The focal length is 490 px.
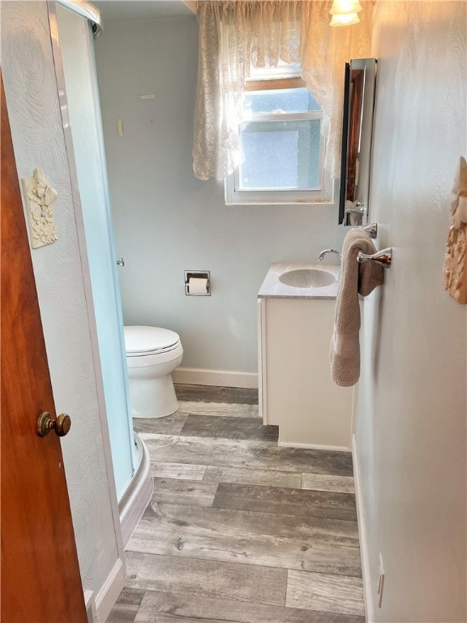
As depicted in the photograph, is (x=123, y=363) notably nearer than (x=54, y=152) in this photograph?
No

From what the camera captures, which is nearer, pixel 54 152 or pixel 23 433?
pixel 23 433

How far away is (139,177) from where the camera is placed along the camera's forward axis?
2.96 metres

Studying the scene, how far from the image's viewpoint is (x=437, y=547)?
717mm

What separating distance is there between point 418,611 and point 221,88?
245 cm

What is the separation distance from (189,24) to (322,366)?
76.3 inches

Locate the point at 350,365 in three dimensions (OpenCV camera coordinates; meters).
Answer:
(0.38, 0.17, 1.57)

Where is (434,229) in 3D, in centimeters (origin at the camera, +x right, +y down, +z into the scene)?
(32, -13, 79)

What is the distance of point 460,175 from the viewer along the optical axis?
1.91 feet

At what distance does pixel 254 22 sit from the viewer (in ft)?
8.09

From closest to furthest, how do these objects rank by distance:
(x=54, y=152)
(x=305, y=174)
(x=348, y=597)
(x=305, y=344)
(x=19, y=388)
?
(x=19, y=388) → (x=54, y=152) → (x=348, y=597) → (x=305, y=344) → (x=305, y=174)

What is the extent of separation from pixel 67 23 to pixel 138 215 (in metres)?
1.57

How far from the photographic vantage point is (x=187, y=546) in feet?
6.42

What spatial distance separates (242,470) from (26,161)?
1.77 meters

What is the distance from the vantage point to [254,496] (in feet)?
7.27

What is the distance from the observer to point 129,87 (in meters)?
2.80

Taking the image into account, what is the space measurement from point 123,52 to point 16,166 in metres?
2.07

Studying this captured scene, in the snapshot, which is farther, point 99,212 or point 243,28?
point 243,28

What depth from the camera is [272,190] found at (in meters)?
2.90

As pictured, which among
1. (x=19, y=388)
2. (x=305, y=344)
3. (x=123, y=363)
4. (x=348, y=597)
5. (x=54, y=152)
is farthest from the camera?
(x=305, y=344)

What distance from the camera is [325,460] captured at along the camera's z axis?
8.07 feet

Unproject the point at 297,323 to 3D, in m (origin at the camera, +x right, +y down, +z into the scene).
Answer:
(0.31, 0.06, 2.36)

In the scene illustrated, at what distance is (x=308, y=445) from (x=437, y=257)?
1.96 meters
